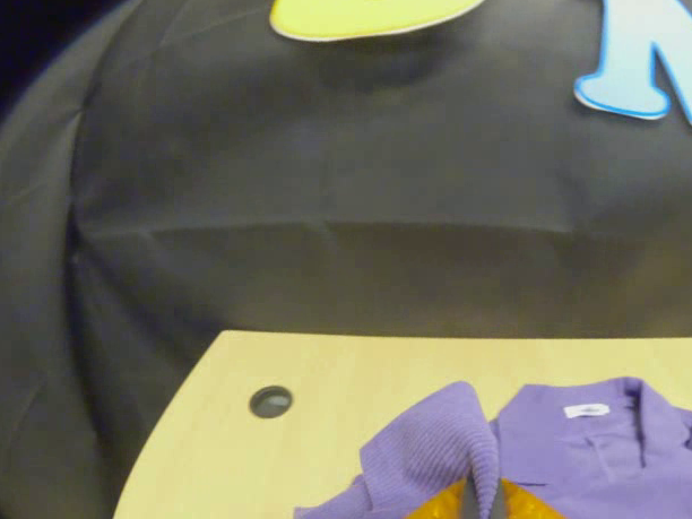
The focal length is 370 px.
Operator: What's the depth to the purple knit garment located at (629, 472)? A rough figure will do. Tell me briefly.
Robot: The distance from the camera to the purple knit garment located at (629, 472) is 19 cm.
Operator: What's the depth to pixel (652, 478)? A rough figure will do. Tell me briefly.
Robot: The distance from the camera to pixel (652, 478) is 17 cm.
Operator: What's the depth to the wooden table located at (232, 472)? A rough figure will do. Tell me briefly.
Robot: The distance from the camera to the wooden table located at (232, 472) is 31 cm.
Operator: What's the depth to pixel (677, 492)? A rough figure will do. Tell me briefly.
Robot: The distance from the camera to pixel (677, 492) is 14 cm.
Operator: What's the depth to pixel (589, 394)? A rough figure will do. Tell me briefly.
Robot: The distance from the camera to pixel (589, 394) is 30 cm.
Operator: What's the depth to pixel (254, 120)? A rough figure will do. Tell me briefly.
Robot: The distance from the camera to pixel (254, 120) is 43 cm.
